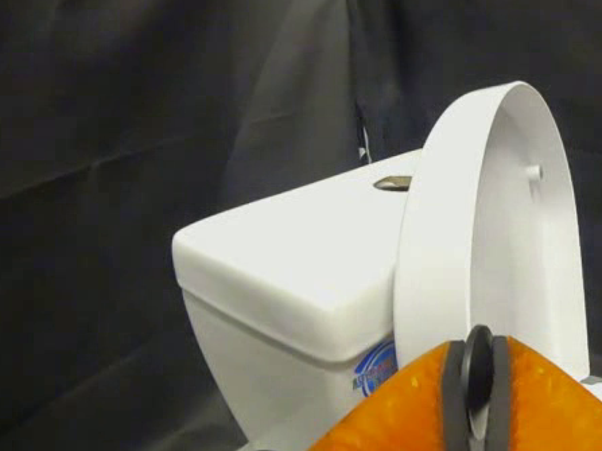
Estimate the distance between the camera and the surface at <397, 77>. (in centimeters)
Answer: Looks like 109.3 cm.
Answer this for the image: the surface at <306, 45> closer to the camera than the surface at <560, 113>? True or false?
Answer: false
the surface at <214, 413> or the surface at <462, 32> nearer to camera
Answer: The surface at <462, 32>, by the look of it.
